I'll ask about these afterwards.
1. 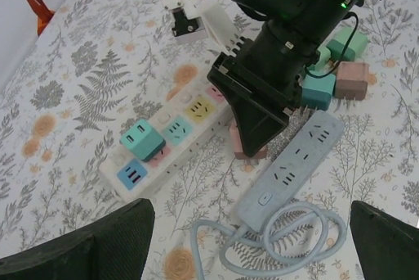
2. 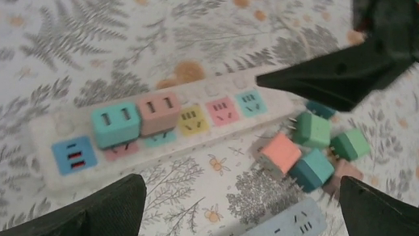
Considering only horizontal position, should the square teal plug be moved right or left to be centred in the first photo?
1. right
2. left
1
